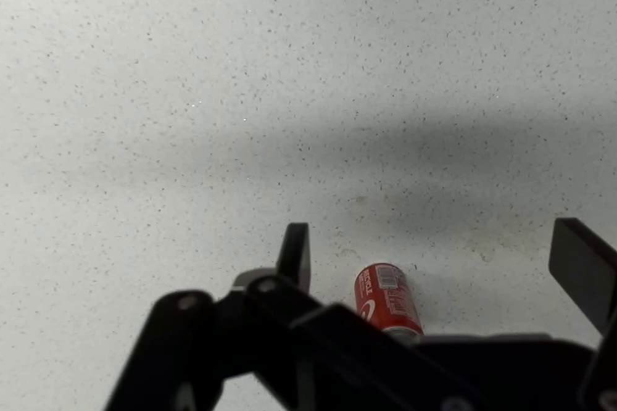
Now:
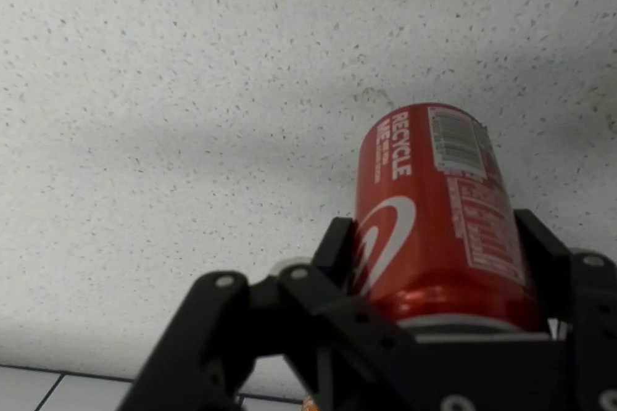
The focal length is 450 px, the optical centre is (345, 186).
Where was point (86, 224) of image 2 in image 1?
hidden
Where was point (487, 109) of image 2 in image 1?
[415, 255]
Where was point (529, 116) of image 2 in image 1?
[438, 257]
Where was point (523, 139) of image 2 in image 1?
[437, 270]
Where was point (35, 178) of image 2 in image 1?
[103, 327]
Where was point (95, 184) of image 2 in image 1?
hidden
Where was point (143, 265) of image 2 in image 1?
hidden
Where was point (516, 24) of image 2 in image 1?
[424, 211]
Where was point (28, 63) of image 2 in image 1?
[117, 251]
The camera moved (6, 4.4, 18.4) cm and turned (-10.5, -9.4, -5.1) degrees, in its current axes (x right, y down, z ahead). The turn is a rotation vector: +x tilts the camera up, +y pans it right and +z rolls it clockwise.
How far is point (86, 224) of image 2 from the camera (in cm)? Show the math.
Same point in image 1: hidden, so can't triangulate
Estimated depth ≈ 37.4 cm
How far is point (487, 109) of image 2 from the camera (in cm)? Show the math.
Same point in image 1: (415, 255)
Lens distortion: small
With the camera's turn undone = (415, 255) rotated by (10.5, 9.4, 5.1) degrees = (489, 182)
Parallax in y = 182 - 109 = 73 px
Pixels from centre = 182 - 186 = -4 px
Depth = (focal length · move down - pixels from centre · move ahead) / parallax = (450 · 4.4 - (-4) · 18.4) / 73 = (1980 - (-73.6)) / 73 = 2053.6 / 73 = 28.1 cm
